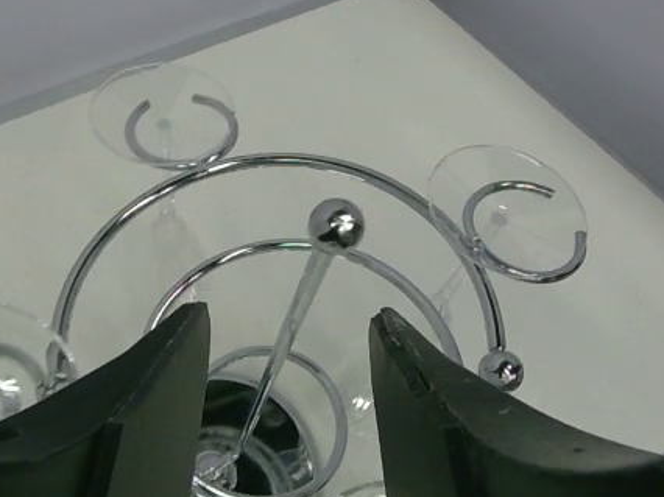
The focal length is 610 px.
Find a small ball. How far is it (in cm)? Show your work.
Location: (334, 220)
Endpoints: (336, 198), (336, 253)
Span in pixels = 253 - 198 = 55 px
Real span ~ 1.3 cm
Distance from the camera = focal length * real span / span in pixels = 610 * 1.3 / 55 = 14.4 cm
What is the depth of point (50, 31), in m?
0.534
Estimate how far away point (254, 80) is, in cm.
60.7
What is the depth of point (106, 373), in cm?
10.0
